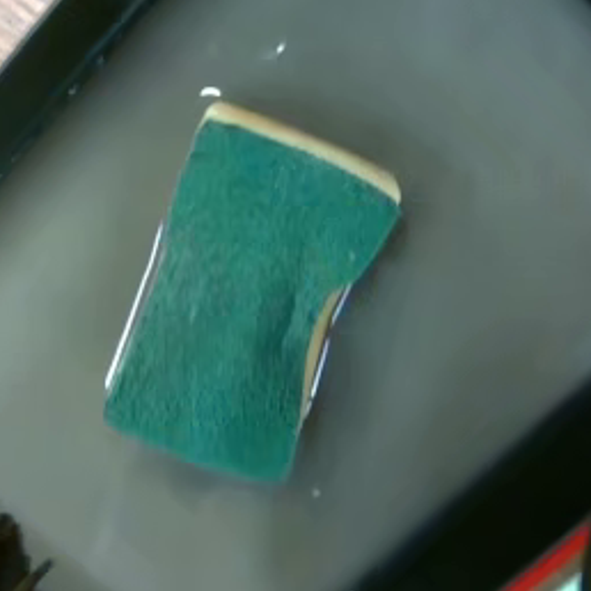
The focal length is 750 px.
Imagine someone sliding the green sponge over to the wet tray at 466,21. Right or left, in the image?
right
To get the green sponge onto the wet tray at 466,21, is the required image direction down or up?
up
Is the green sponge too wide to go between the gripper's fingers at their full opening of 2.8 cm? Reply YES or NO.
YES
